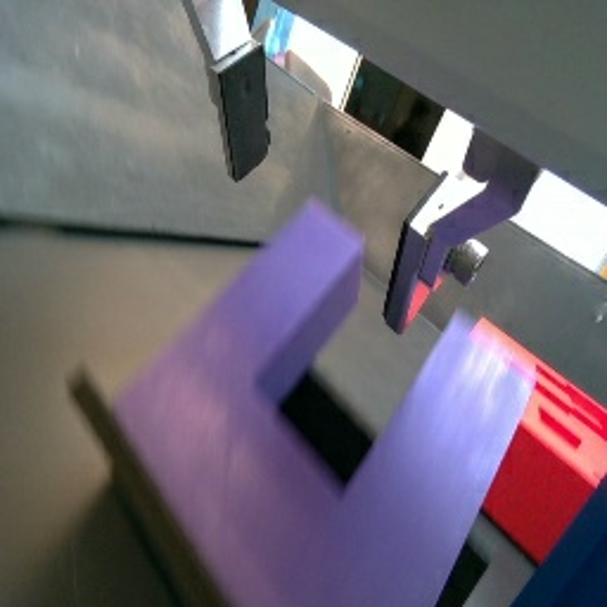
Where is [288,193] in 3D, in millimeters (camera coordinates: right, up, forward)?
(-11, 108, 484)

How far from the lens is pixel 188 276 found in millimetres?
285

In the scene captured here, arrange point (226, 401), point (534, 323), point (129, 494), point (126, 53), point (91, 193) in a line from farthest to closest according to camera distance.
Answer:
point (534, 323), point (126, 53), point (91, 193), point (226, 401), point (129, 494)

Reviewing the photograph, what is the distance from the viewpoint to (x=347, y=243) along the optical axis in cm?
15.3

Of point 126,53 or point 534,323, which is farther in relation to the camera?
point 534,323

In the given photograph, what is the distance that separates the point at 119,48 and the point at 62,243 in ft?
0.477

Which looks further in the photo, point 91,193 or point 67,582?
point 91,193

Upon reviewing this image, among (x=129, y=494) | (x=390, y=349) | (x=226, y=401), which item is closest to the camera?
(x=129, y=494)

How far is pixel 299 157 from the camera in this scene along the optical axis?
20.86 inches

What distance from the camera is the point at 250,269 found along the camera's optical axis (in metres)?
0.145

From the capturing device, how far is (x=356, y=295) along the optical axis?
0.519 feet

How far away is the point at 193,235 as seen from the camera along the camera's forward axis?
1.091 ft

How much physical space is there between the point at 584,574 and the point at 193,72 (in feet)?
1.334

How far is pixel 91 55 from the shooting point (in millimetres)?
278

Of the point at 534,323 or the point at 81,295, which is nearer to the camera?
the point at 81,295

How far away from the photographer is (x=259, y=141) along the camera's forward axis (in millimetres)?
162

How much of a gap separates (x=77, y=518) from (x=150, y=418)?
3.5 centimetres

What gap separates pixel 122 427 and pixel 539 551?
0.245 metres

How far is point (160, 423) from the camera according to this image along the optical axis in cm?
11.8

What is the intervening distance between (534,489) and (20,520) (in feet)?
0.841

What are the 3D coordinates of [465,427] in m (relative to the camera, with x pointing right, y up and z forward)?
(0.051, -0.028, 0.110)

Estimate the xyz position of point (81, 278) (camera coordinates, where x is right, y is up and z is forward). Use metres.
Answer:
(-0.127, 0.011, 0.217)

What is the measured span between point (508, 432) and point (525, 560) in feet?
0.530
